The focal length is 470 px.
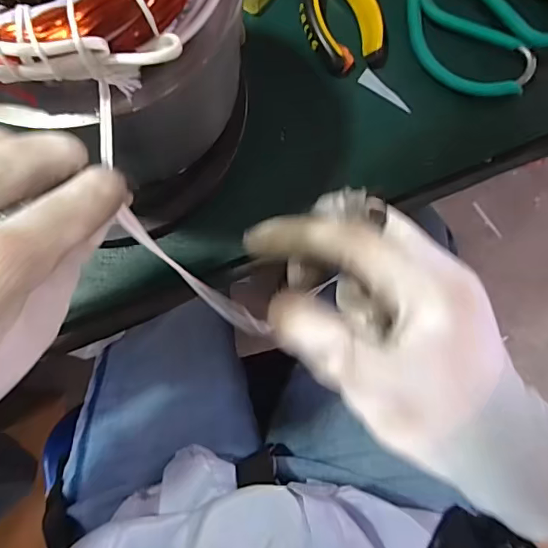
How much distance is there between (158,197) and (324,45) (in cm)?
15.9

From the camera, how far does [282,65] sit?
32.1 centimetres

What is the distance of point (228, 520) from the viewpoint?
320 mm

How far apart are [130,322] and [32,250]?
0.200 m

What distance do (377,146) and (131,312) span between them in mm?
204

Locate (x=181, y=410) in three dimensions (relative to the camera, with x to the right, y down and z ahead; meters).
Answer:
(-0.093, 0.128, 0.466)

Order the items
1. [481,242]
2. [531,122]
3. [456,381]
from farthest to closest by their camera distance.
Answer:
[481,242] → [531,122] → [456,381]

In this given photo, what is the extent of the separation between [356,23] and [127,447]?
1.364ft

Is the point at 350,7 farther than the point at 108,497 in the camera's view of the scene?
No

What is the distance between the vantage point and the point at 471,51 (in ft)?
1.092

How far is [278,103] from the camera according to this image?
32.1 cm

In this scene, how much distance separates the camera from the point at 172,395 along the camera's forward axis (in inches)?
18.39

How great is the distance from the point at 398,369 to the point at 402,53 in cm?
24.8

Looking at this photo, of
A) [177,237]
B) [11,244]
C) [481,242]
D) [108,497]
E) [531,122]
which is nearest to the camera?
[11,244]

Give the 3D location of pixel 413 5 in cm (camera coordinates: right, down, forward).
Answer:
(10.1, -19.8, 33.4)

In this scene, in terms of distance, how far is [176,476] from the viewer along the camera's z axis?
1.344ft

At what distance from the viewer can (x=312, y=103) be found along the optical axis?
0.322m

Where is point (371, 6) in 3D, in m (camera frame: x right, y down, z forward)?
(0.068, -0.192, 0.321)

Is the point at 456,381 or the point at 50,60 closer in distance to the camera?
the point at 50,60

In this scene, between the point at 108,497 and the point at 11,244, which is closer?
the point at 11,244

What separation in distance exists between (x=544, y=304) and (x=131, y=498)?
3.623 feet

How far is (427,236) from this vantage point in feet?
0.710

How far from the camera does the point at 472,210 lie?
1.174 metres
